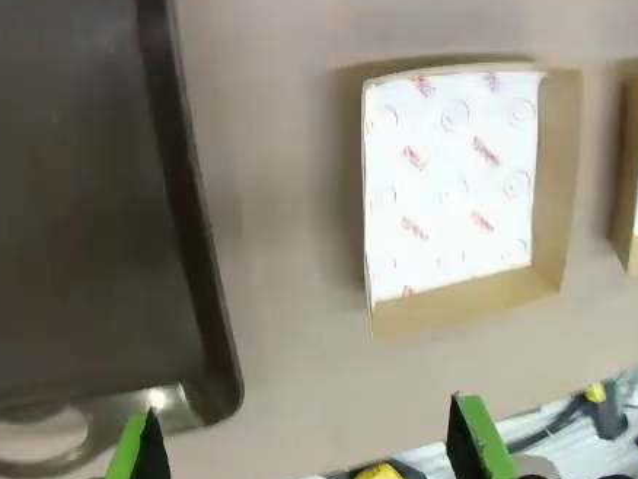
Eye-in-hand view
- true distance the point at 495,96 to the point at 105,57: 210 millimetres
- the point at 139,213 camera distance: 257 millimetres
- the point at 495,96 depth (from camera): 285 millimetres
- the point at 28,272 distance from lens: 252 millimetres
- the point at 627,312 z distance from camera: 398 millimetres
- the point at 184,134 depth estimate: 235 millimetres
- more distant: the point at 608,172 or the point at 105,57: The point at 608,172
